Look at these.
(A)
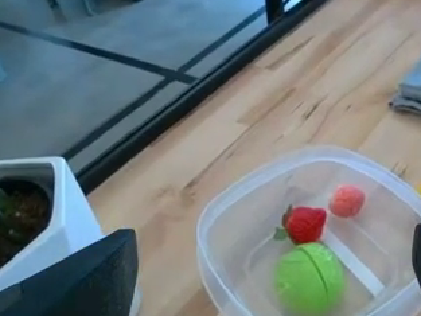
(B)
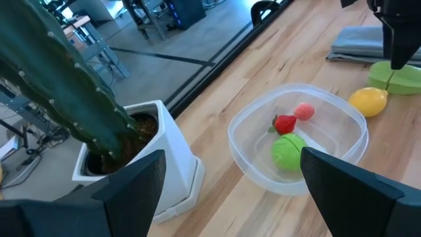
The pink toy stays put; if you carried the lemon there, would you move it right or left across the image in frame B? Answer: left
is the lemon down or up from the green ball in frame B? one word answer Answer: up
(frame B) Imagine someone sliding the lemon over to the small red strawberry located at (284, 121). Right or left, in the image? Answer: left
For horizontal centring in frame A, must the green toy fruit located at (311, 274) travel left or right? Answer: left
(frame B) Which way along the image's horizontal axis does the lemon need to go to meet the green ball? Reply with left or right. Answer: left
